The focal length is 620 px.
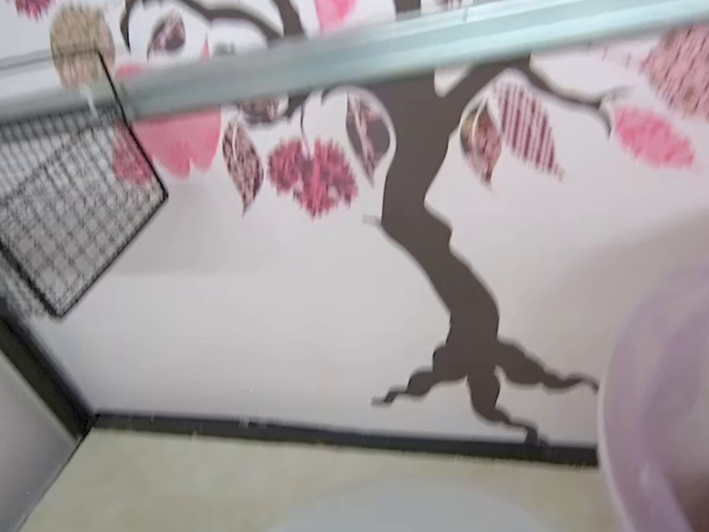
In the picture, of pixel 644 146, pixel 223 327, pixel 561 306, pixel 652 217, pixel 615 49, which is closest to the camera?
pixel 615 49

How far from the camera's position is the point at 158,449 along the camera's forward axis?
0.809 m

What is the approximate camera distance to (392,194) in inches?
21.40

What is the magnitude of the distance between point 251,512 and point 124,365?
272 millimetres

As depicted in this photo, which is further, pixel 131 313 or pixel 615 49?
pixel 131 313

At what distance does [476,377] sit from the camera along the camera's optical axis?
0.646 metres

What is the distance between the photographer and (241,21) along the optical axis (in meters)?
0.479

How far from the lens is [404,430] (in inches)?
27.97

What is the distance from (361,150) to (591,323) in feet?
0.859

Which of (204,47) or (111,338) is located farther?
(111,338)

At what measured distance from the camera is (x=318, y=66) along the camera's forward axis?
1.458ft

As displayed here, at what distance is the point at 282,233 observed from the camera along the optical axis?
61.3cm

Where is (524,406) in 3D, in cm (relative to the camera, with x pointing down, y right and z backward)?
(13.6, 18.1, -63.8)

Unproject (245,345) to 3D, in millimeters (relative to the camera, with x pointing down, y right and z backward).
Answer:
(84, -124, -738)

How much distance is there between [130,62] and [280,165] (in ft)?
0.484

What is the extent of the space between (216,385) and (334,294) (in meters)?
0.248

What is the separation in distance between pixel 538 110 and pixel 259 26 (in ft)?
0.729

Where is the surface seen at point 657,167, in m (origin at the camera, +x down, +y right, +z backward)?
(-0.071, 0.233, -0.449)

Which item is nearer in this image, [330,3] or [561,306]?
[330,3]

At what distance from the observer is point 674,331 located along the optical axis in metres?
0.322

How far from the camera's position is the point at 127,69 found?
21.32 inches

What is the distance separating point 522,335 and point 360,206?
0.658 ft

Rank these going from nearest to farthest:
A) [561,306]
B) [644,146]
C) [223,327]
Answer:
[644,146] → [561,306] → [223,327]
